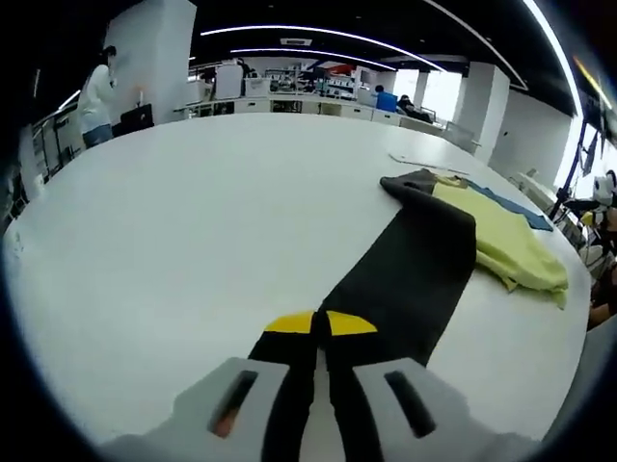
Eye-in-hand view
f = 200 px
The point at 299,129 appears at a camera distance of 0.55 m.
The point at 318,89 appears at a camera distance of 4.71 m.
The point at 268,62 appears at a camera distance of 4.82 m.
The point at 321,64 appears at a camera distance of 5.14 m.
